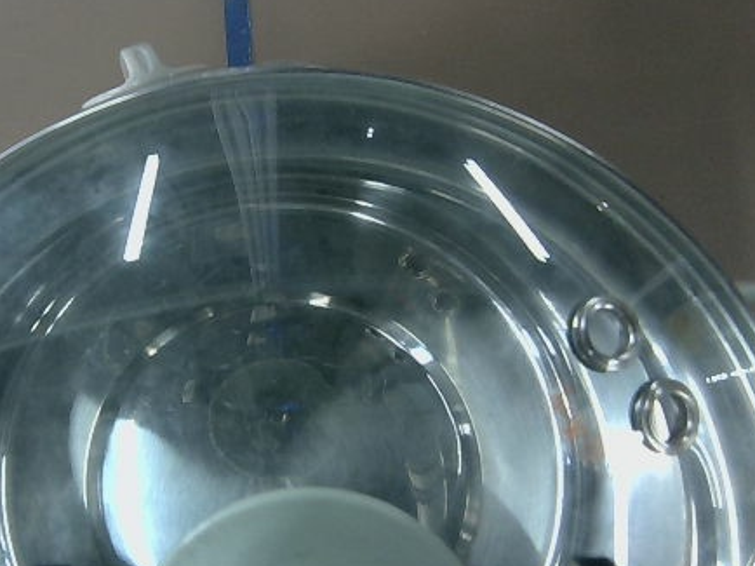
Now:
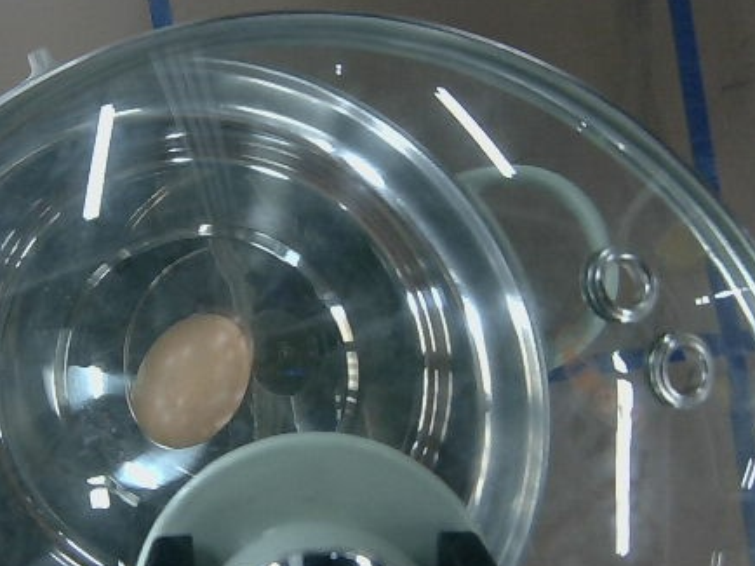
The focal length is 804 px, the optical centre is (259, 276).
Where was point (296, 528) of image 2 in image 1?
moved
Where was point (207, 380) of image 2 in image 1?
hidden
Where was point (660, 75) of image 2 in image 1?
out of view
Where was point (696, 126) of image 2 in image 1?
out of view
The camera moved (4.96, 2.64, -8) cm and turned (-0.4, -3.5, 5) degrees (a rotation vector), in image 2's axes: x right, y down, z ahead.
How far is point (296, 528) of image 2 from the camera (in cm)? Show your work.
In image 1: it moved, so can't triangulate
Depth by eye ≈ 14.7 cm
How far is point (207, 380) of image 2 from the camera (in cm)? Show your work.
In image 1: hidden, so can't triangulate
Depth by eye ≈ 31.1 cm
